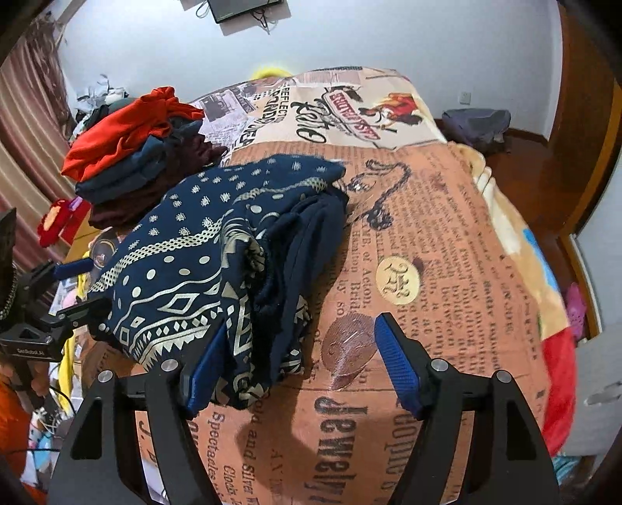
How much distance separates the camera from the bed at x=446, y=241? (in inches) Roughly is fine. 7 in.
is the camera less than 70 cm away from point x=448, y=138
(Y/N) N.
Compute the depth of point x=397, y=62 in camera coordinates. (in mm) 980 mm.
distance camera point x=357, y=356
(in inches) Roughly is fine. 5 in.
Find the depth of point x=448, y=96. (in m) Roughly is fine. 1.07 m.
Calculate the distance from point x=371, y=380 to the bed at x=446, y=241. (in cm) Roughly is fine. 13 cm.
